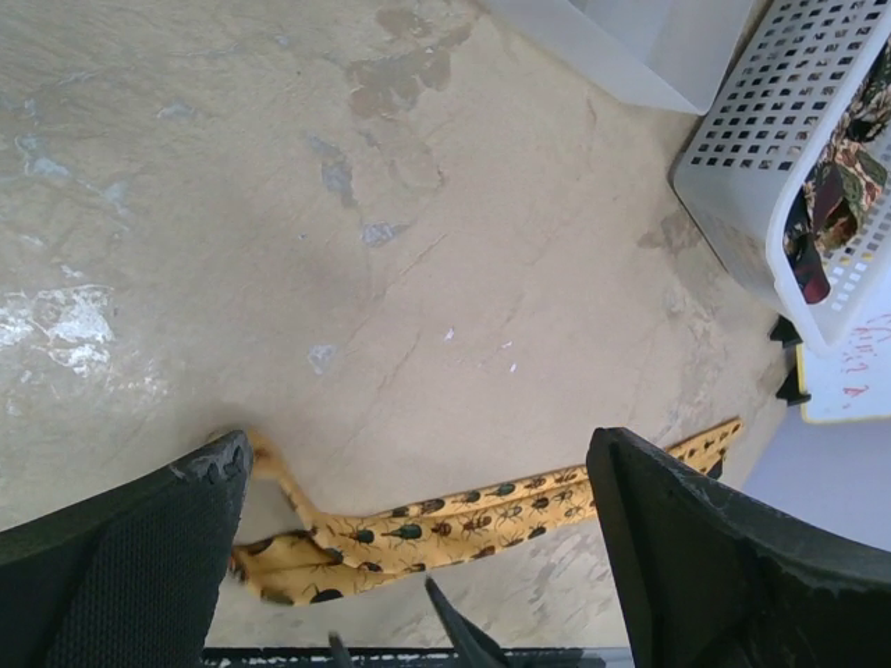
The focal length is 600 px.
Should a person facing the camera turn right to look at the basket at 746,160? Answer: no
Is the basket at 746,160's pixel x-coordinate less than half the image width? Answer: no
